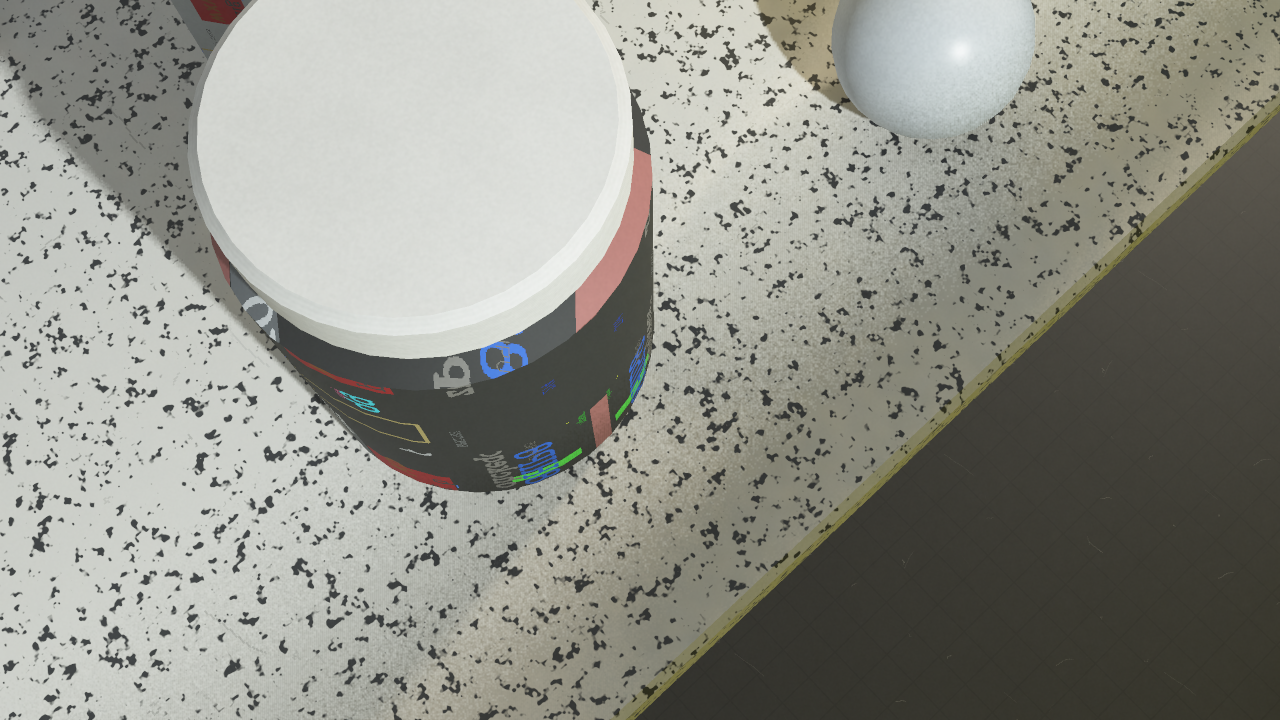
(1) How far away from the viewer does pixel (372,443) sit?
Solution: 26.5 cm
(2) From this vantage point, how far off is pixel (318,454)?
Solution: 29.4 cm
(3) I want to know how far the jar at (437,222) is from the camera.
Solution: 19.9 cm
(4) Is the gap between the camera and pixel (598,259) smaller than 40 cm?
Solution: yep
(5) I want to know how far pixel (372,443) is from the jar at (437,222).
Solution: 7.8 cm
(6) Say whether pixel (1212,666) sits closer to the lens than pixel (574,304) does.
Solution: nope
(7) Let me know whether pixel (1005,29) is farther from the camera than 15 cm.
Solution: yep
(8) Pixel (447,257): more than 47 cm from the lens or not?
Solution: nope
